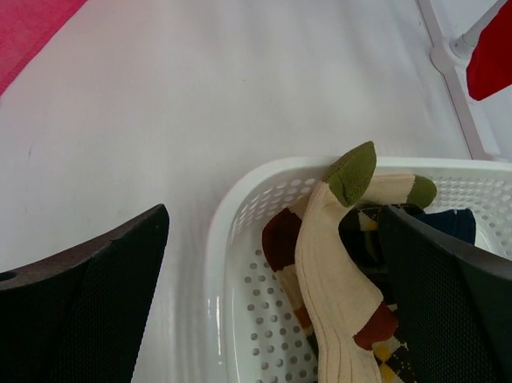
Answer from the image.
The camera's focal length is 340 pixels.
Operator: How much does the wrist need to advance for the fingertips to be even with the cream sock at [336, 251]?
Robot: 4.3 centimeters.
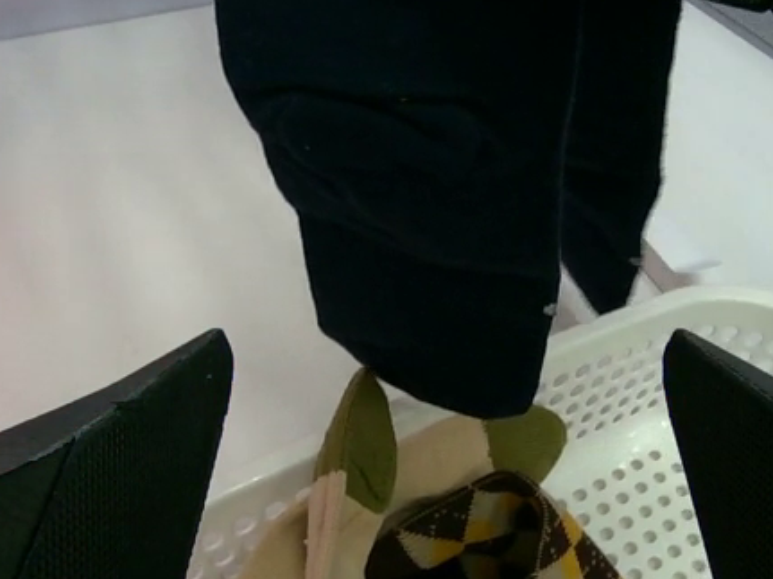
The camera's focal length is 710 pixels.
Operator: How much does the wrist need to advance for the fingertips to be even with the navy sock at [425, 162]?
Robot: 3.8 centimeters.
